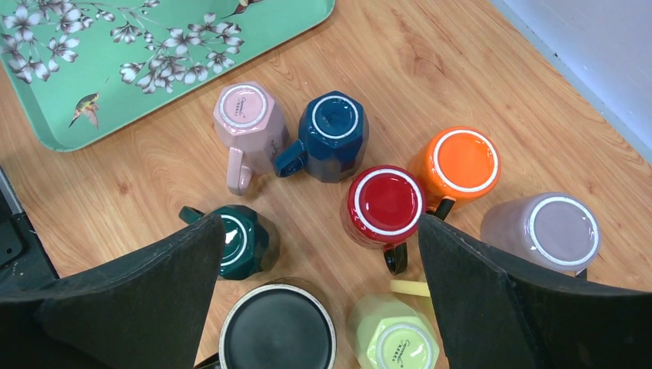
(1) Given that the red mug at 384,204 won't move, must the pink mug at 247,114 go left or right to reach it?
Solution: right
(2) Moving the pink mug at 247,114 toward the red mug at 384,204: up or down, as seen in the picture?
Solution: down
